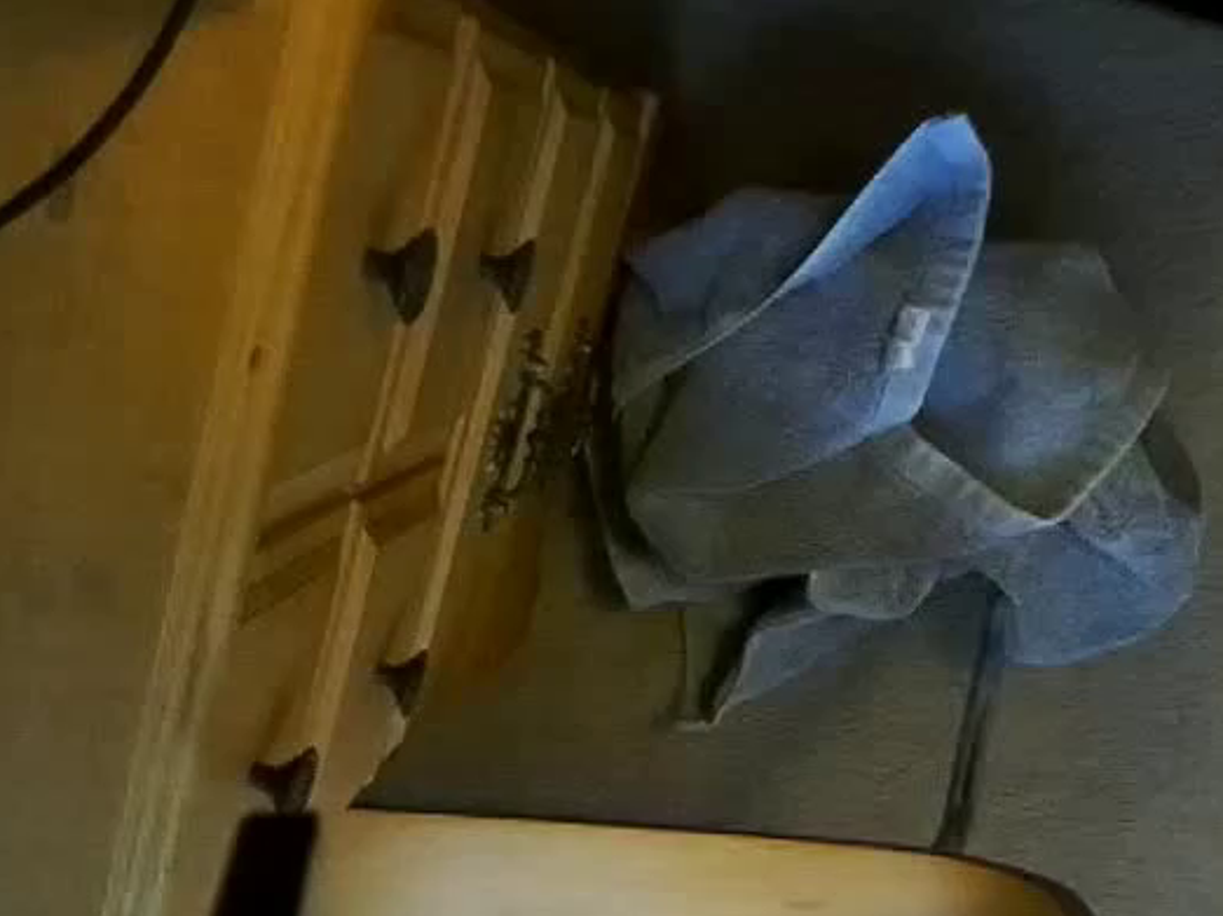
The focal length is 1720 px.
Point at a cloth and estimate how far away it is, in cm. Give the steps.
Pixel: (884, 387)
Opposite edges: (607, 539), (1135, 343)
Apparent size = sqrt((1135 - 607)**2 + (539 - 343)**2) = 563 px
Real size ~ 33.1 cm
Distance from the camera = focal length * real size / apparent size = 1720 * 33.1 / 563 = 101.1 cm
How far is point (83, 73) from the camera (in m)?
0.440
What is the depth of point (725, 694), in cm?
114.6
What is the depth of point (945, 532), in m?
0.976
